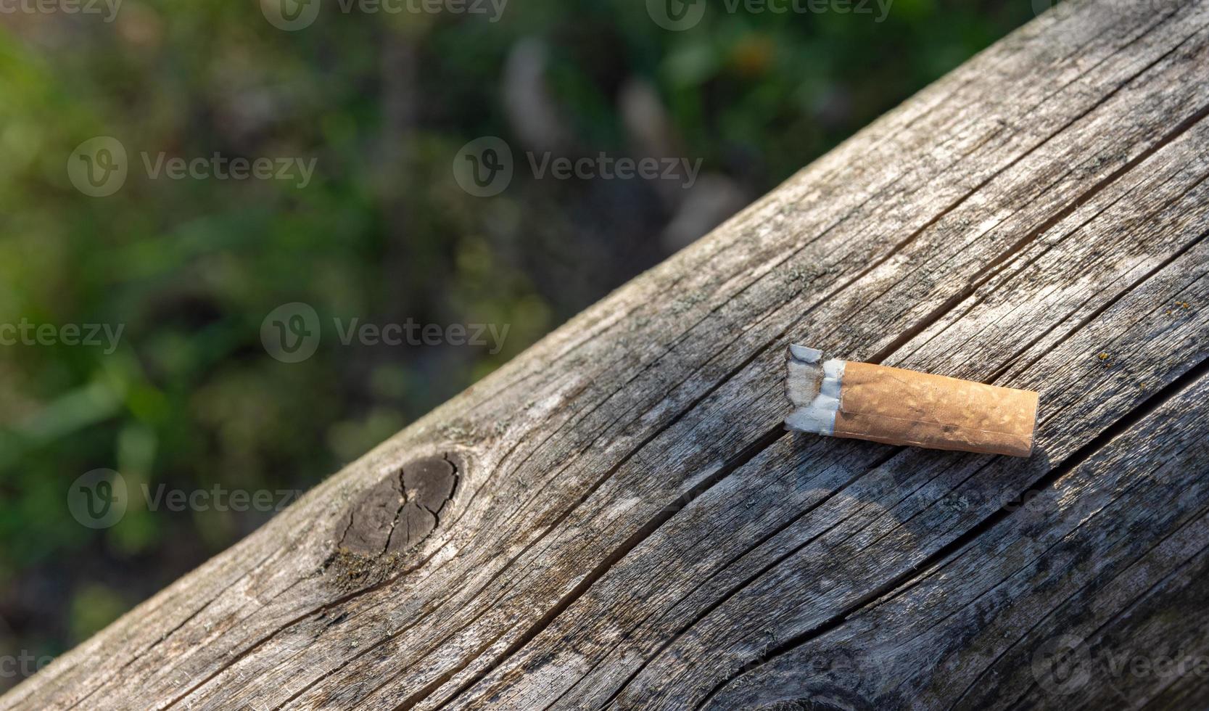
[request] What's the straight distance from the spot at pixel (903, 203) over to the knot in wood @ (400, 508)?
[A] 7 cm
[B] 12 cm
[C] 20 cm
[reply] [A] 7 cm
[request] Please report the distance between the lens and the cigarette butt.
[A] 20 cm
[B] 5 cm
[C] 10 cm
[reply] [C] 10 cm
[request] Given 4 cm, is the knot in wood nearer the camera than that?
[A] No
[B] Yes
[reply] [A] No
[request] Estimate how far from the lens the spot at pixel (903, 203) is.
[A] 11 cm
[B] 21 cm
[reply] [A] 11 cm
